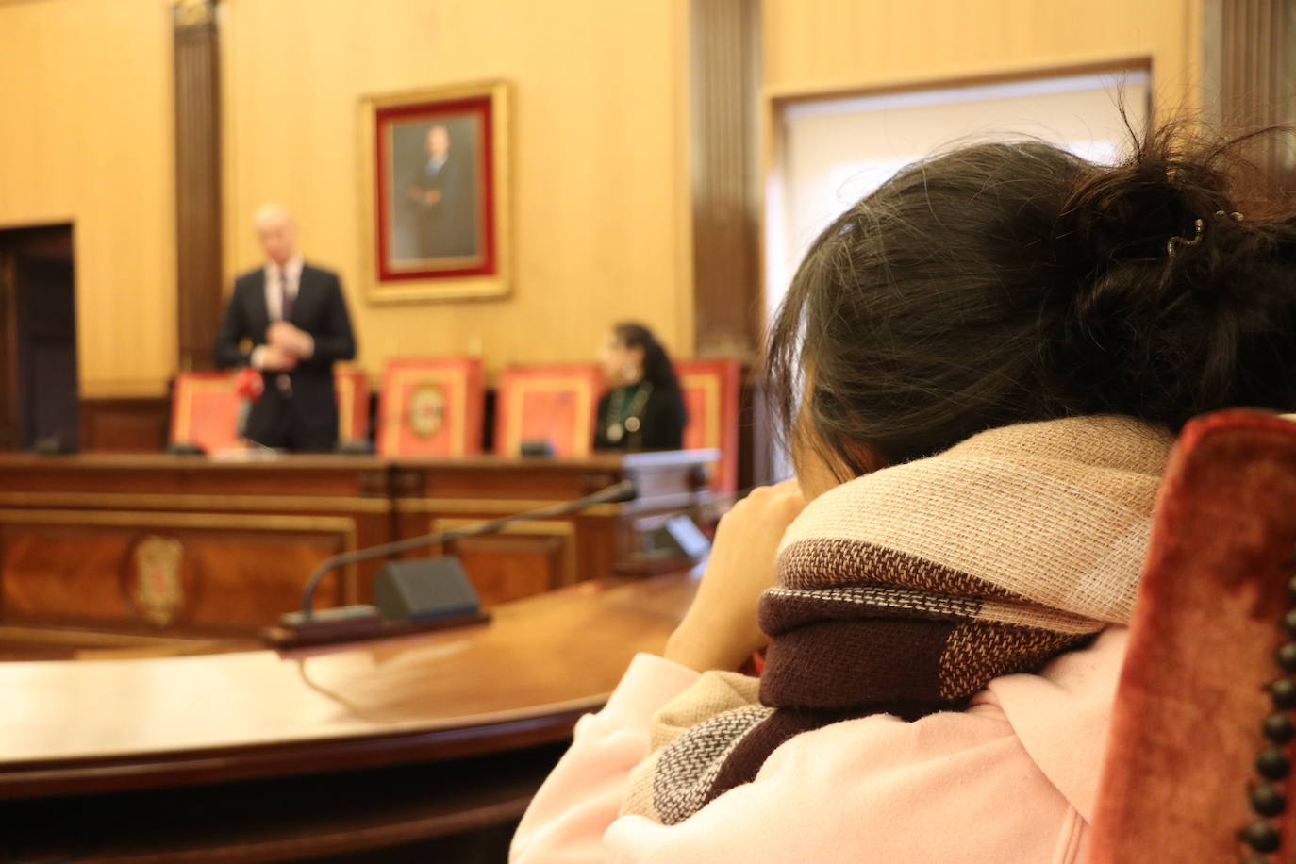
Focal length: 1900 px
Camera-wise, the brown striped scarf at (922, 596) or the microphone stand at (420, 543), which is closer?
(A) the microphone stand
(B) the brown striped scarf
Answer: (B)
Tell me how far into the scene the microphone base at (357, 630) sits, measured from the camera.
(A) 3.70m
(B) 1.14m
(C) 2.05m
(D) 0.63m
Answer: (C)
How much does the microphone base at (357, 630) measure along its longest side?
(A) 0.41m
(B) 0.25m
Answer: (B)
